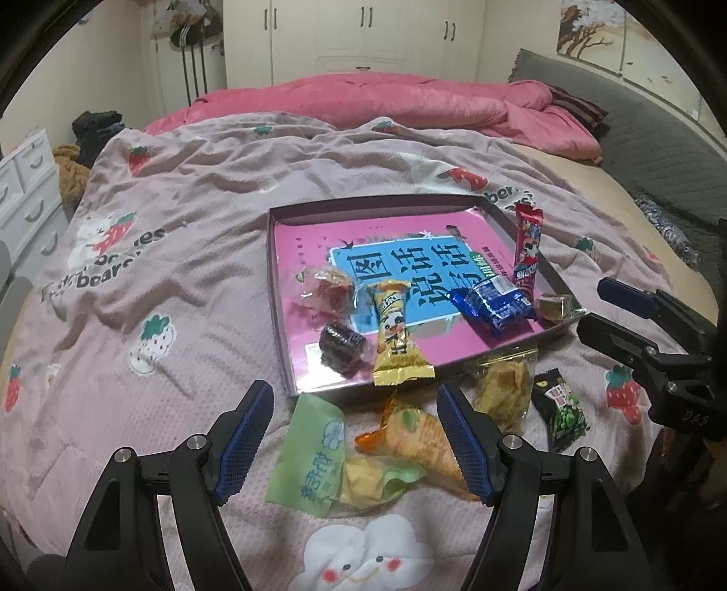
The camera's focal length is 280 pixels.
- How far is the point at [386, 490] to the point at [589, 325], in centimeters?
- ~15.4 cm
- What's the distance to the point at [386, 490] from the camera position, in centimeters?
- I'd estimate 14.6 cm.
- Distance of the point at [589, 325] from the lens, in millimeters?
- Approximately 119 mm.
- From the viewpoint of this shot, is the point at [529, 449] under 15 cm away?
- yes
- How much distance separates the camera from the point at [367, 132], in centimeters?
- I'd say 49.9 cm.
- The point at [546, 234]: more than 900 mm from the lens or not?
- no
